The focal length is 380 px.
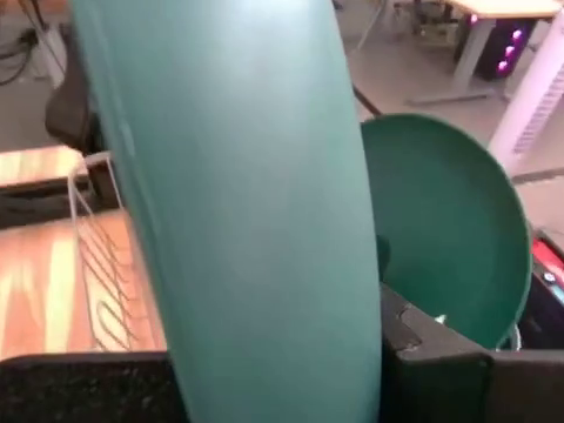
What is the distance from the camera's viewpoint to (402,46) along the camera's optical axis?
3424 mm

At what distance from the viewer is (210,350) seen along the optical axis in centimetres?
5.3

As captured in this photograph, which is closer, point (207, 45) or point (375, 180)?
point (207, 45)

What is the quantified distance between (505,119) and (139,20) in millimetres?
1912

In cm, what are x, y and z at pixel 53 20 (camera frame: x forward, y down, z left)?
(143.4, -72.1, 86.4)

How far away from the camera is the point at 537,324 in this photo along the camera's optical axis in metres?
1.129

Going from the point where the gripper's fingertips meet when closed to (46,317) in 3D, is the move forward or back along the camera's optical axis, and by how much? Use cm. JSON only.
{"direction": "forward", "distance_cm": 33.1}

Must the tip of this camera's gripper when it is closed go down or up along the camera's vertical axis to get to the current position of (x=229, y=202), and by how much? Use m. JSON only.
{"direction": "up", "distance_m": 0.018}

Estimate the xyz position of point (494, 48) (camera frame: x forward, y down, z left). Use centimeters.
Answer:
(285.8, -124.1, -161.9)

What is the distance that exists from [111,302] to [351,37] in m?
3.527

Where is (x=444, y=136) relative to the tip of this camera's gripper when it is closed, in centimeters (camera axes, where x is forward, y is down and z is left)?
(21.3, -8.1, -12.6)

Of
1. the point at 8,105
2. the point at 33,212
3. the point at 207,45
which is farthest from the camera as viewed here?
the point at 8,105

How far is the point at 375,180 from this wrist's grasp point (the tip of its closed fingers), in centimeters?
29.8

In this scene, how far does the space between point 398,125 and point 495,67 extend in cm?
325.3

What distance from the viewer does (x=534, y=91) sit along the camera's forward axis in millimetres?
1497

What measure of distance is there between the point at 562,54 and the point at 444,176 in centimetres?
147.8

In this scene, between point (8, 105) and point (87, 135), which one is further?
point (8, 105)

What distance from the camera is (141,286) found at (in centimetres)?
48.0

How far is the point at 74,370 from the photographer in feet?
0.114

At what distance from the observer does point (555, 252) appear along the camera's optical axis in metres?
1.190

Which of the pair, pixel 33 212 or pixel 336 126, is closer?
pixel 336 126

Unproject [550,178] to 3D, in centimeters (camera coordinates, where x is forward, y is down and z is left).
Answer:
(215.0, -19.1, -153.9)

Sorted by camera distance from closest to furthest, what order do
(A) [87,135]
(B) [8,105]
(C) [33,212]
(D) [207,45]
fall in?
(D) [207,45] → (A) [87,135] → (C) [33,212] → (B) [8,105]

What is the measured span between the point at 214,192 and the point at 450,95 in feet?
9.938

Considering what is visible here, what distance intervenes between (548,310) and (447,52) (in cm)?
296.9

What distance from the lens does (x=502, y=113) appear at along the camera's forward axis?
2668 millimetres

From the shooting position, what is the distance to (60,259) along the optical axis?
1.645ft
